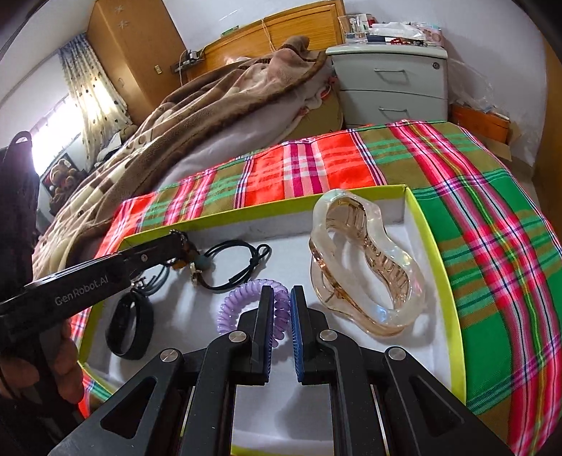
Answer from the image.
- sensor-to-surface at (x=202, y=58) distance: 126.8 centimetres.
- the surface at (x=157, y=346)/the surface at (x=129, y=135) closer to camera: The surface at (x=157, y=346).
- the surface at (x=129, y=135) to the surface at (x=227, y=185) straight line: 224.7 centimetres.
- the surface at (x=144, y=237) distance from viewpoint: 19.7 centimetres.
- the surface at (x=319, y=104) minus the surface at (x=406, y=303) depth: 58.8 centimetres.
- the surface at (x=227, y=185) camera range: 24.2 centimetres.
- the surface at (x=144, y=237) ↔ the surface at (x=202, y=58) distance: 177.2 centimetres.
